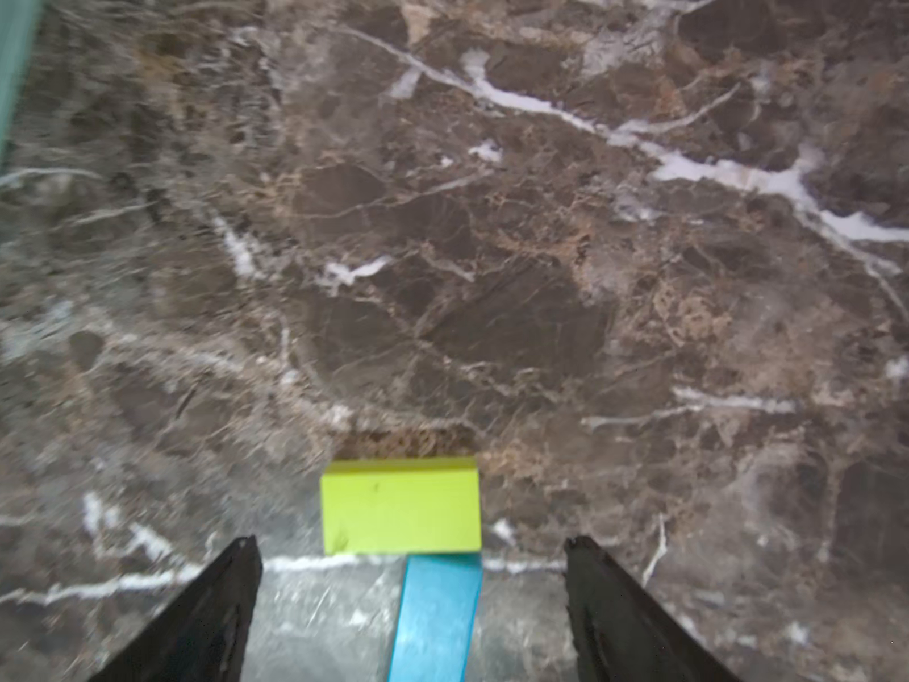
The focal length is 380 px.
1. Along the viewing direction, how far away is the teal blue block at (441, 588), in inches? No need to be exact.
About 6 in.
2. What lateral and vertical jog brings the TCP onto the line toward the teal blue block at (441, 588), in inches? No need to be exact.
Right 0 in; down 2 in.
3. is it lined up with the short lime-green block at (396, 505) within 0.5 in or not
No.
